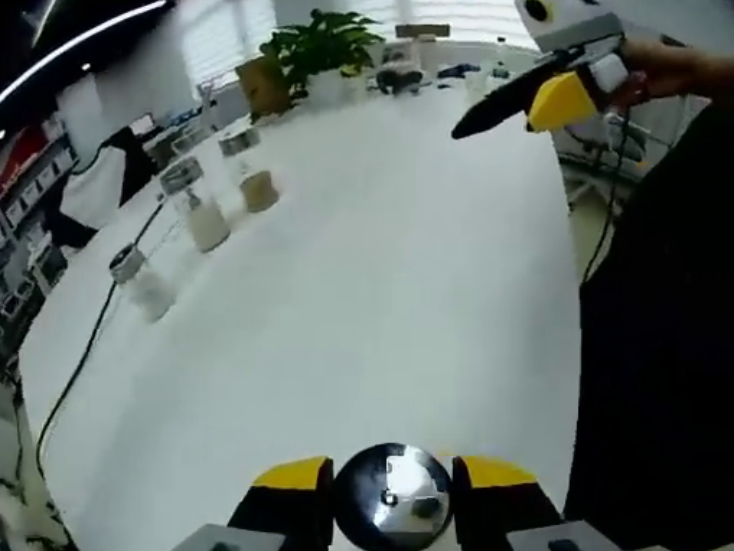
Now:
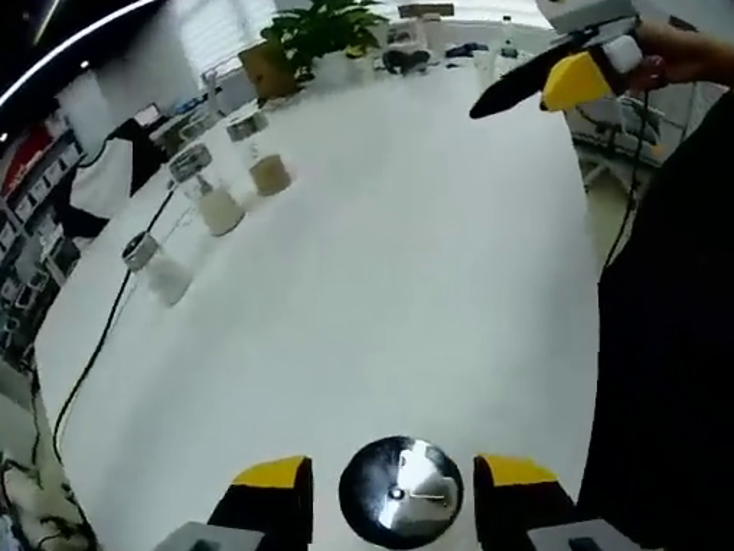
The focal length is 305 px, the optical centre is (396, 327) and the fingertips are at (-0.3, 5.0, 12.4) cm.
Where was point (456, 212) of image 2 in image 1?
[443, 229]
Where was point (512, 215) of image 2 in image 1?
[498, 232]
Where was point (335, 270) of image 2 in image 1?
[322, 283]
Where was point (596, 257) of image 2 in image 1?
[576, 271]
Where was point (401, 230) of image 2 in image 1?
[389, 244]
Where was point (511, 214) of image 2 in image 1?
[496, 231]
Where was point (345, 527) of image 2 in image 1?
[339, 534]
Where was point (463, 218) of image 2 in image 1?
[449, 234]
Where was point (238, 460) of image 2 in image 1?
[233, 473]
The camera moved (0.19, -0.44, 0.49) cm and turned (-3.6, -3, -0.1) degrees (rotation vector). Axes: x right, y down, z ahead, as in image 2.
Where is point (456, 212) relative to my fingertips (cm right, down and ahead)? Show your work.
In image 1: (443, 229)
Lens distortion: small
With the camera's turn undone = (443, 229) rotated by (3.6, 3, 0.1) degrees = (461, 206)
Parallax in y = 206 − 212 = -6 px, too small to triangulate
Depth by eye ≈ 29.8 cm
Right of the camera ≈ 6.2 cm
Down from the camera ≈ -11.9 cm
Offset = (right, down, depth) − fingertips = (6.2, -11.9, 29.8) − (-0.3, 5.0, 12.4) = (6.5, -16.9, 17.4) cm
Is that point where the fingertips would close? no
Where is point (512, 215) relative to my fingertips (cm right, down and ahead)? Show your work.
In image 1: (498, 232)
Lens distortion: too large to triangulate
Depth by eye ≈ 28.6 cm
Right of the camera ≈ 12.1 cm
Down from the camera ≈ -11.6 cm
Offset = (right, down, depth) − fingertips = (12.1, -11.6, 28.6) − (-0.3, 5.0, 12.4) = (12.4, -16.6, 16.2) cm
Is that point where the fingertips would close? no
